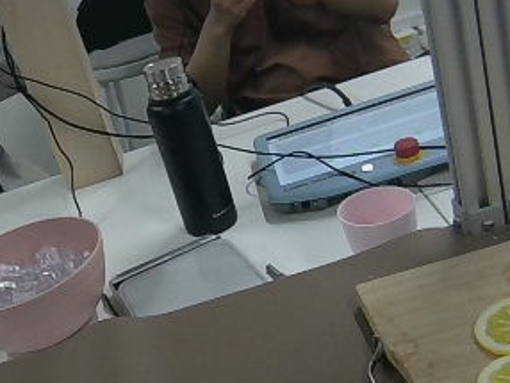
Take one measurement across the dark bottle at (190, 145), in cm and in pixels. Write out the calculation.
Actual size ≈ 6.5 cm
Edges: (161, 155), (212, 139)
Size in pixels = sqrt((212 - 161)^2 + (155 - 139)^2) = 53 px
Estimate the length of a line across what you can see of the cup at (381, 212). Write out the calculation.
Actual size ≈ 8.0 cm
Edges: (342, 229), (414, 199)
Size in pixels = sqrt((414 - 342)^2 + (229 - 199)^2) = 78 px
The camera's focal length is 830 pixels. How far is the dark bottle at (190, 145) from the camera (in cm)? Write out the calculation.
Distance = focal length * actual size / size in pixels = 830 * 6.5 / 53 = 101.8 cm
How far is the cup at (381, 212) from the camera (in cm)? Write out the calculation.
Distance = focal length * actual size / size in pixels = 830 * 8.0 / 78 = 85.1 cm
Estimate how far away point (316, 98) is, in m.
1.33
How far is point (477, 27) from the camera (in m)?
0.61
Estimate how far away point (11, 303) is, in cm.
92.6
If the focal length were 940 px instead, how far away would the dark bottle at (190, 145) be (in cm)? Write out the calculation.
Distance = focal length * actual size / size in pixels = 940 * 6.5 / 53 = 115.3 cm
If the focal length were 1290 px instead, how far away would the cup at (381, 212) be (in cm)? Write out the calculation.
Distance = focal length * actual size / size in pixels = 1290 * 8.0 / 78 = 132.3 cm
